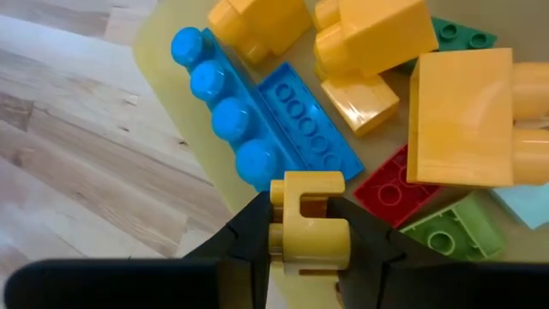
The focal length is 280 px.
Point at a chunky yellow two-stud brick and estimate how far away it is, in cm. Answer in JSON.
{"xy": [475, 91], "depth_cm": 12.6}
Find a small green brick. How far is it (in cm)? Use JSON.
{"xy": [456, 231], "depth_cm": 15.4}
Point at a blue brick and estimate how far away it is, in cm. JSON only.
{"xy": [322, 148], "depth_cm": 19.1}
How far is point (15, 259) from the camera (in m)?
0.329
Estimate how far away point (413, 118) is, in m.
0.142
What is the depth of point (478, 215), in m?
0.152
